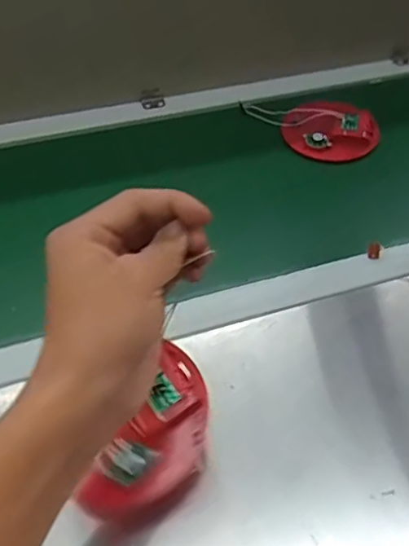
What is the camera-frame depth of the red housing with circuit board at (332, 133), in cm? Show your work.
Edge pixels: (280, 129), (381, 135)
Actual span across the view ≈ 12.9 cm
Span in the image = sqrt((381 - 280)^2 + (135 - 129)^2) = 101 px
Focal length ≈ 560 px
Distance = focal length * actual span / span in the image = 560 * 12.9 / 101 = 71.5 cm
